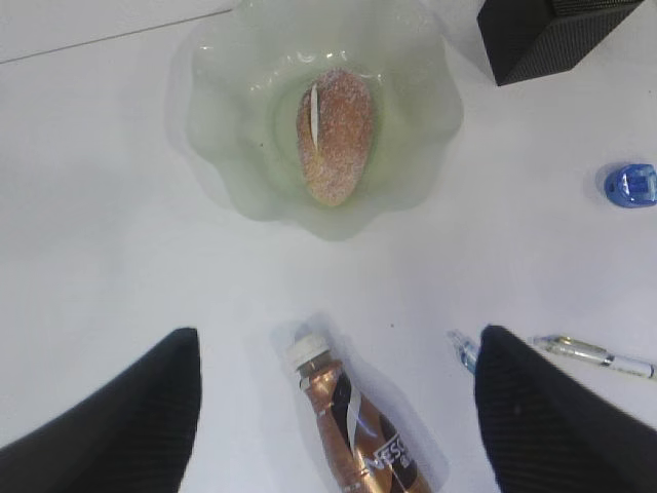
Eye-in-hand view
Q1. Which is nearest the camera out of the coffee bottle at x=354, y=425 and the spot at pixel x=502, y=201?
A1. The coffee bottle at x=354, y=425.

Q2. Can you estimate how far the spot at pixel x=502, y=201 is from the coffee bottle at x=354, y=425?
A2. Approximately 8.9 inches.

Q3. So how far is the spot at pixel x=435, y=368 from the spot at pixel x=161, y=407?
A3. Approximately 14.0 inches.

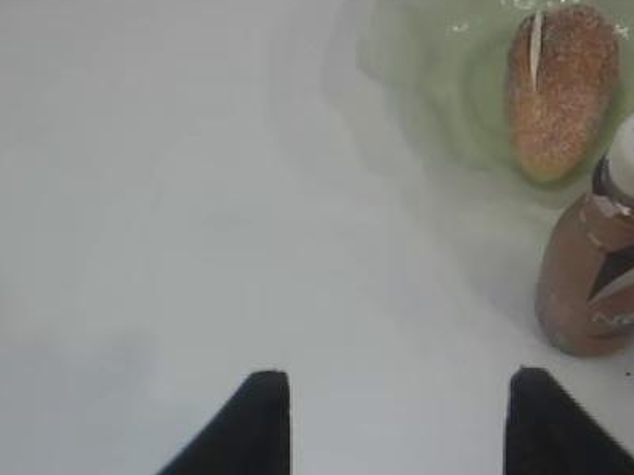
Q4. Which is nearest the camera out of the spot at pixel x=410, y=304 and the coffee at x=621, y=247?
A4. The coffee at x=621, y=247.

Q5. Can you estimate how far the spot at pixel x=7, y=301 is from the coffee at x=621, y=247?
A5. Approximately 13.4 inches.

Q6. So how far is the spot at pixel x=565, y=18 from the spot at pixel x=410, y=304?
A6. Approximately 7.2 inches.

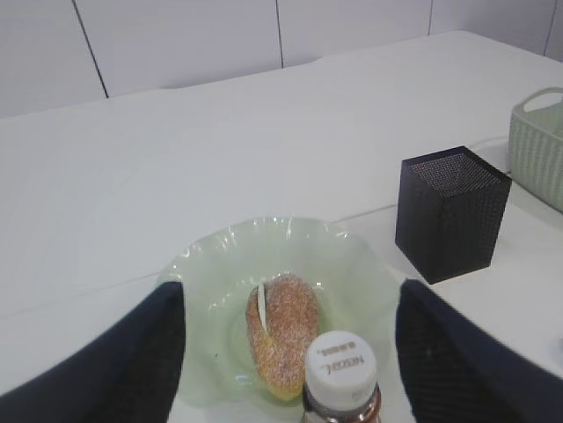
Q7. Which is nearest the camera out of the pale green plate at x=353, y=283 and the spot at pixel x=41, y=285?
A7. The pale green plate at x=353, y=283.

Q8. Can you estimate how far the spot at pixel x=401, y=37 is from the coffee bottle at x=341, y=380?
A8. Approximately 41.5 inches.

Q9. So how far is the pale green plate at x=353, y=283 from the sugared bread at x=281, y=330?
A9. Approximately 4.1 inches.

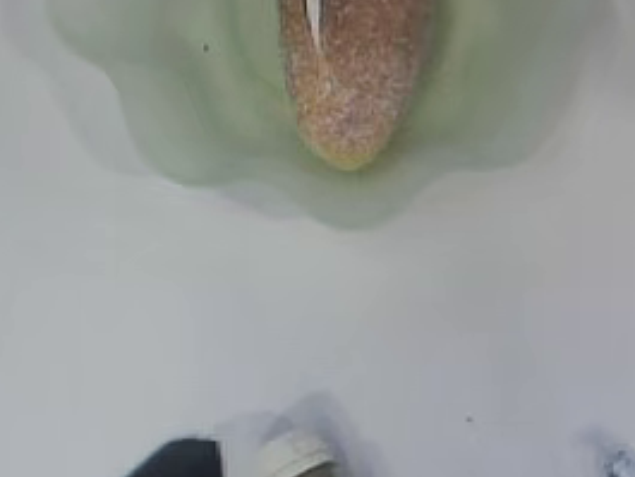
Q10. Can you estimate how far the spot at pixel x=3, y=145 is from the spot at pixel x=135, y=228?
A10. Approximately 2.6 inches.

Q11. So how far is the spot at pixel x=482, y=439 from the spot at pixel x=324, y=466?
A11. Approximately 2.8 inches.

